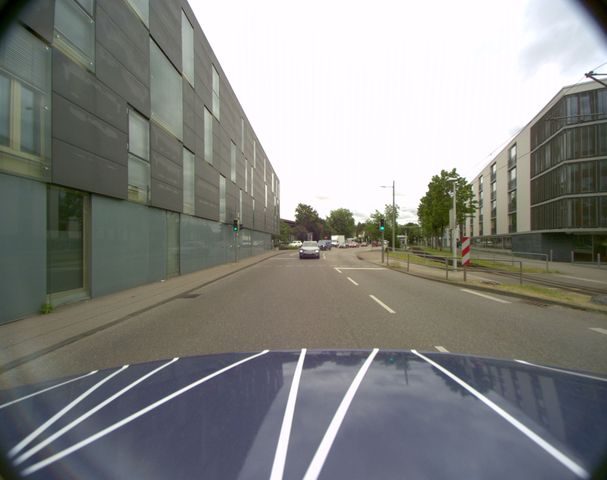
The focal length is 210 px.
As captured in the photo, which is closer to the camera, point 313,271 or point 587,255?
point 313,271

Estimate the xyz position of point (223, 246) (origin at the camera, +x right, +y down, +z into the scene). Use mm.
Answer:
(-5610, 271, 14754)

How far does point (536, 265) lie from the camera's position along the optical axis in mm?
13780

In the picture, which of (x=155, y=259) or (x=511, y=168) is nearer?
(x=155, y=259)

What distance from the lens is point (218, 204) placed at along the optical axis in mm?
13676

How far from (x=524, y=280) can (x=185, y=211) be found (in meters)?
15.6

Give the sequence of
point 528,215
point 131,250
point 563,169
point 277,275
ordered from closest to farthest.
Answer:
point 131,250 < point 277,275 < point 563,169 < point 528,215

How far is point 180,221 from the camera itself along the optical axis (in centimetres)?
996

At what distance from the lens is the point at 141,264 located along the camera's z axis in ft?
25.2

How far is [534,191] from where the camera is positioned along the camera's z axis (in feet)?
69.3

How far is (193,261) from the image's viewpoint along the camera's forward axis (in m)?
11.0

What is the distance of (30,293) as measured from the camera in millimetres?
4655

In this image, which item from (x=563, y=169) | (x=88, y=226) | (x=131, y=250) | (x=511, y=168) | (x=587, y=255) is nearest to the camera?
(x=88, y=226)

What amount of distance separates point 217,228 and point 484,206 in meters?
42.1

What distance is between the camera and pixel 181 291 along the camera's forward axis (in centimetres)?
748

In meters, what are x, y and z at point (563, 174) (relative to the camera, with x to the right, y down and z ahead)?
(20.50, -5.34, 16.90)

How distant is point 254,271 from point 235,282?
334cm

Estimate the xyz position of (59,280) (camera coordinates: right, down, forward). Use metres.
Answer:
(-6.01, 0.94, 5.23)

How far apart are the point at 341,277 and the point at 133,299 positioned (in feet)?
23.2

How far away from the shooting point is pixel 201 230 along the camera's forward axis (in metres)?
11.9

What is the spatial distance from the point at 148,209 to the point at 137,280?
259 cm

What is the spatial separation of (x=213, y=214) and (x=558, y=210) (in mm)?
26951

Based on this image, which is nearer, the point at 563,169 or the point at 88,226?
the point at 88,226
